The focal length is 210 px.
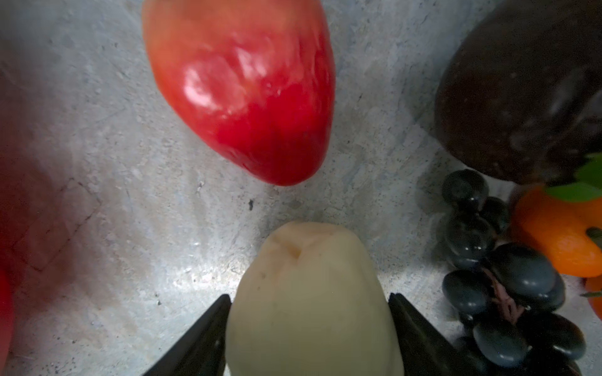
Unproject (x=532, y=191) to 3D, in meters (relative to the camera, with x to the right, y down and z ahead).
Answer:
(0.109, 0.003, 0.104)

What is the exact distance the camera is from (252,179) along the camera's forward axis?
109mm

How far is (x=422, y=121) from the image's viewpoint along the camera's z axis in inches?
4.13

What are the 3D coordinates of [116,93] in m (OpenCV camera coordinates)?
(-0.092, -0.041, 0.100)

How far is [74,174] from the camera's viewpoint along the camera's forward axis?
106 millimetres

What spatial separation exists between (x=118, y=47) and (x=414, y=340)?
0.166 m

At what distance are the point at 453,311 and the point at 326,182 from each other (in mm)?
104

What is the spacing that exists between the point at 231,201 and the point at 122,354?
0.112 metres

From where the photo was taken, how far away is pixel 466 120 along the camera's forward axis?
71mm

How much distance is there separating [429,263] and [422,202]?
1.31 inches

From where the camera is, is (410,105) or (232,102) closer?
(232,102)

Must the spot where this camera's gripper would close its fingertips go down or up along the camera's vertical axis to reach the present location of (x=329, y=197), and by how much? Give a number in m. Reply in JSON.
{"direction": "up", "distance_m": 0.044}

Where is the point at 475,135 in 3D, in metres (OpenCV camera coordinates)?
(0.056, -0.016, 0.071)

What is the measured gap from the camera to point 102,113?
102 mm

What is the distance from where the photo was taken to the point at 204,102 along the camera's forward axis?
0.061 meters

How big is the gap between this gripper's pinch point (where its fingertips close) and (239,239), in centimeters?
4.7

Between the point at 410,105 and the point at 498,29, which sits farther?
the point at 410,105

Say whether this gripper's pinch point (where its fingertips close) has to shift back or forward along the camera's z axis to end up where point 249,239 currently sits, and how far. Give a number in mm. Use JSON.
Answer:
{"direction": "forward", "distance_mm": 20}

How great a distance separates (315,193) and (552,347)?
12.3 centimetres

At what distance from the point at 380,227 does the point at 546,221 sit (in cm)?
7.0

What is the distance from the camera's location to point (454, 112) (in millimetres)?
74

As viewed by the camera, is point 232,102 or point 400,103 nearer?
point 232,102

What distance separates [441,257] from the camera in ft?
0.386

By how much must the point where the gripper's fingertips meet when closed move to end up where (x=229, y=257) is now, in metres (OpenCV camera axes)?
(-0.043, -0.013, 0.021)

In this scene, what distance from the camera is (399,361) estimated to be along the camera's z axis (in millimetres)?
71
